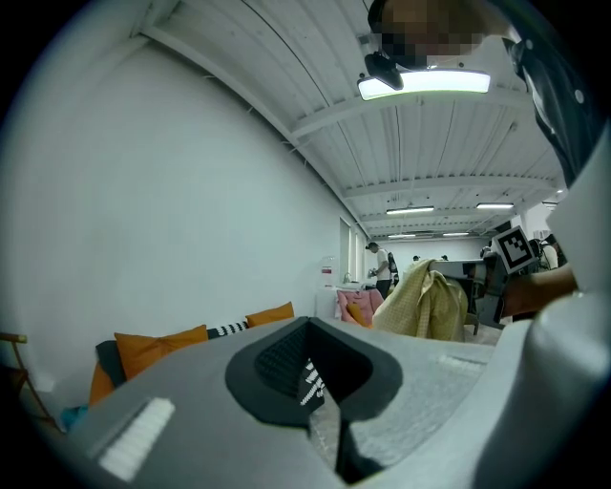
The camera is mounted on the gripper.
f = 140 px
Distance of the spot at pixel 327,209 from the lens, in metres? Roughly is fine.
Maybe 2.82 m.
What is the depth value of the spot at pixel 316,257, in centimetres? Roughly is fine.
That's 226 cm.
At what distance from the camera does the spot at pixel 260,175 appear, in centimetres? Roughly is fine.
About 134 cm.
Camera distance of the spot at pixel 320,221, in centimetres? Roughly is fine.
Close to 247 cm.
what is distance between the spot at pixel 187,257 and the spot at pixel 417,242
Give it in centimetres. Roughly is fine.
Roughly 647 cm.
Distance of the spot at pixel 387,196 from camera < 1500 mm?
No.
